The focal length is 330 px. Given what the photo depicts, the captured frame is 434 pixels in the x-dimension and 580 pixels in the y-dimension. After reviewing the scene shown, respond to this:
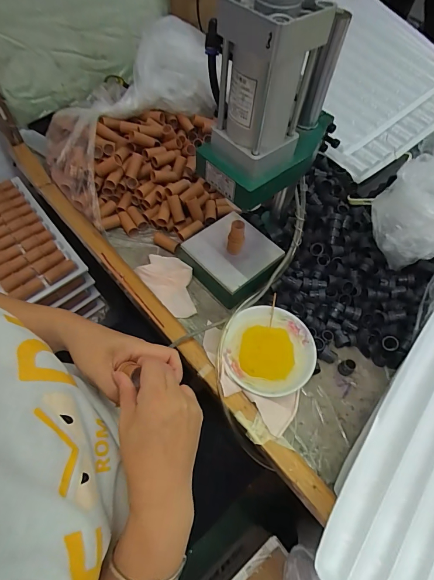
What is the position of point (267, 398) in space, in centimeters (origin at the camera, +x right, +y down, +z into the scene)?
(6.7, 14.5, 44.7)

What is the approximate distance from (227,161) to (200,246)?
0.620 ft

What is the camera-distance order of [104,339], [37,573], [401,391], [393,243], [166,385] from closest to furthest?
1. [37,573]
2. [166,385]
3. [104,339]
4. [401,391]
5. [393,243]

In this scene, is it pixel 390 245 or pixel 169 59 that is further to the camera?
pixel 169 59

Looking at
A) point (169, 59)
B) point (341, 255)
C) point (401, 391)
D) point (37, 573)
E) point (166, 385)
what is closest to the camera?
point (37, 573)

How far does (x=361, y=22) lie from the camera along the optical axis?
73.8 centimetres

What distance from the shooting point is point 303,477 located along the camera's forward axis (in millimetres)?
399

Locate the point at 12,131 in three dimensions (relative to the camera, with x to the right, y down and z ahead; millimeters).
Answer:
(-404, -313, 657)

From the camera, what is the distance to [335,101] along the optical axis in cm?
66.9

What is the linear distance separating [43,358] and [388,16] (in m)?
0.966

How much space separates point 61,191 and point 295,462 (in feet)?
1.915

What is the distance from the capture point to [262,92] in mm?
302

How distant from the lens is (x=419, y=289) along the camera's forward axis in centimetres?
53.0

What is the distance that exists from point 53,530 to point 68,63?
81.5 centimetres

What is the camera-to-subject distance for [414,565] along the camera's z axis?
1.062 ft

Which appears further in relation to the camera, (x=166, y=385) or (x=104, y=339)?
(x=104, y=339)

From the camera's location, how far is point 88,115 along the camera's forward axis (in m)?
0.640

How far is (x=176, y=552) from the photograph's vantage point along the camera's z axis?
264 millimetres

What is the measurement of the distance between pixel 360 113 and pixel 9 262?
2.391 ft

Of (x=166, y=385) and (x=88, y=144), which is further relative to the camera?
(x=88, y=144)

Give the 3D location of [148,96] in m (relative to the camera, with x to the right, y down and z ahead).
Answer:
(-0.130, -0.368, 0.634)

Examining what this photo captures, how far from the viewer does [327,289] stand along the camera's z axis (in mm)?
528

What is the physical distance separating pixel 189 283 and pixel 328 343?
0.789 feet
